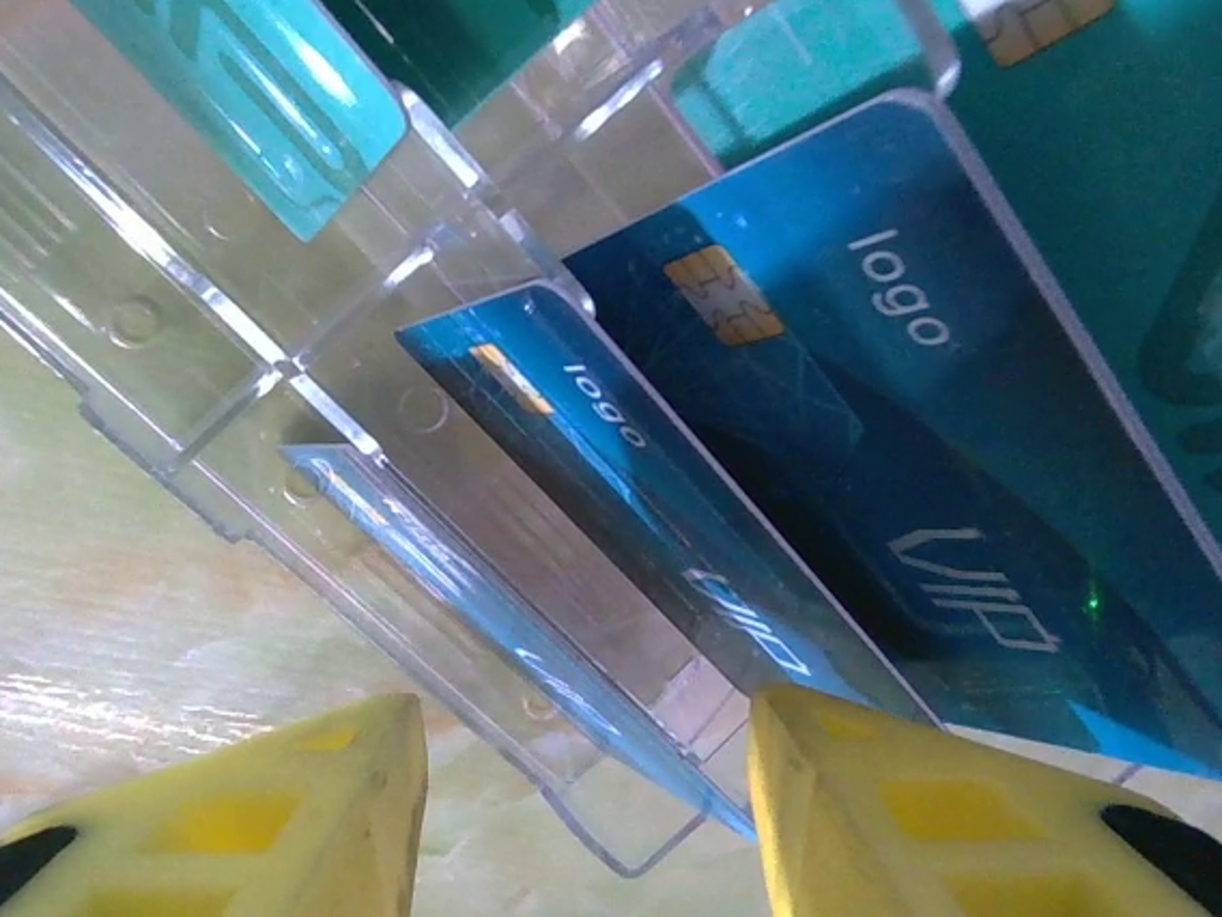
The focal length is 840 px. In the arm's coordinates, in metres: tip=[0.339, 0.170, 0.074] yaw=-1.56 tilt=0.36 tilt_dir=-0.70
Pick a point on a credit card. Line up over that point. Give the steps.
Credit card: at (999, 528)
Spot straight below the gripper: (502, 551)
Gap right in the picture ≈ 0.037 m
Gap up in the picture ≈ 0.025 m
Picture right, in the arm's axes = (cos(yaw), sin(yaw)) = (cos(-1.56), sin(-1.56)) = (0.011, -1.000)
Picture up, in the arm's axes = (-sin(yaw), cos(yaw)) = (1.000, 0.011)
Move = gap right × picture right + gap up × picture up = 0.037 × (0.011, -1.000) + 0.025 × (1.000, 0.011) = (0.025, -0.037) m
New position = tip + move = (0.339, 0.170) + (0.025, -0.037) = (0.364, 0.133) m
Distance to move = √(0.025² + (-0.037)²) = 0.045 m
Already lined up (within 0.02 m)? 0.045 ≥ 0.02, so no
